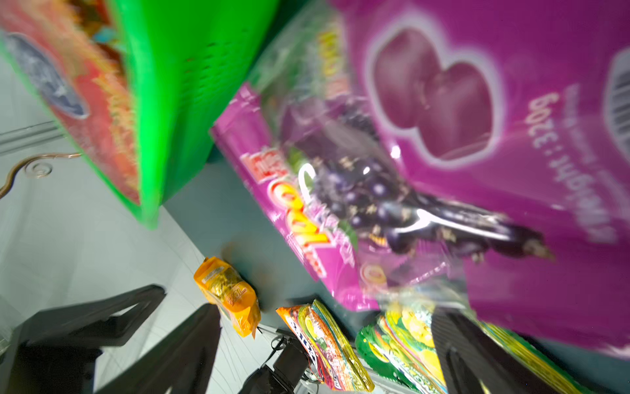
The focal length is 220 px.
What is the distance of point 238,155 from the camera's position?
12.8cm

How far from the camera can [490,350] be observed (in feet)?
0.21

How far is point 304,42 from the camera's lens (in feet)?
0.27

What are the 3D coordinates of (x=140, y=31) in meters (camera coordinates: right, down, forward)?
(-0.056, -0.048, 0.069)

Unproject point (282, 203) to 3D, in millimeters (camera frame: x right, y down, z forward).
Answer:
(-21, 6, 127)

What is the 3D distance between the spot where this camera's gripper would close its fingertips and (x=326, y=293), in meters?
0.20

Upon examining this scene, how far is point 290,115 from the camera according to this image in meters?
0.10

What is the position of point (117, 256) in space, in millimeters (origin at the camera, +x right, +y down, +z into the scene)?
(-550, 161, 602)

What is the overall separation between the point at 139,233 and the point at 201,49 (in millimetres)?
733

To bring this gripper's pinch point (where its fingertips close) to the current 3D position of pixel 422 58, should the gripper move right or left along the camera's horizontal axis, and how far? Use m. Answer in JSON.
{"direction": "right", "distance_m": 0.030}

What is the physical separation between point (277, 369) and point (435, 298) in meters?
0.45

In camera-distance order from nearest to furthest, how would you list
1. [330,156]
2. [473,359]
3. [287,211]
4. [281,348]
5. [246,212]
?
[473,359], [330,156], [287,211], [246,212], [281,348]

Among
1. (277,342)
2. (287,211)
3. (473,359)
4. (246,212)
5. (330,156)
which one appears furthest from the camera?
(277,342)

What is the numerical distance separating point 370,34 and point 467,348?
0.10 metres

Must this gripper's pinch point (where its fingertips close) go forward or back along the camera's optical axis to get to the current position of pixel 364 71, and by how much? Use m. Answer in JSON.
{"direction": "back", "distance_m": 0.020}

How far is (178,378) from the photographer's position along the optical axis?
0.08 meters

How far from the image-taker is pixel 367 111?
81 millimetres

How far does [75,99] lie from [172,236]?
0.60 meters

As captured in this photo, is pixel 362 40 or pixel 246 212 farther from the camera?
pixel 246 212

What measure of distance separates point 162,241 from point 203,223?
0.31 m

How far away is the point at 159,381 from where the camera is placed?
0.07 m

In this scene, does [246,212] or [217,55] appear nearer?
[217,55]

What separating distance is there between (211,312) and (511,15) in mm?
134

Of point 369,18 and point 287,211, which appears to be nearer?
point 369,18

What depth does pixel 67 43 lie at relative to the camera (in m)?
0.13

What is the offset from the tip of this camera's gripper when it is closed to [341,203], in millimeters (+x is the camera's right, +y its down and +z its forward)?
(10, -46, 9)

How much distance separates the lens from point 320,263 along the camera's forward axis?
12.9cm
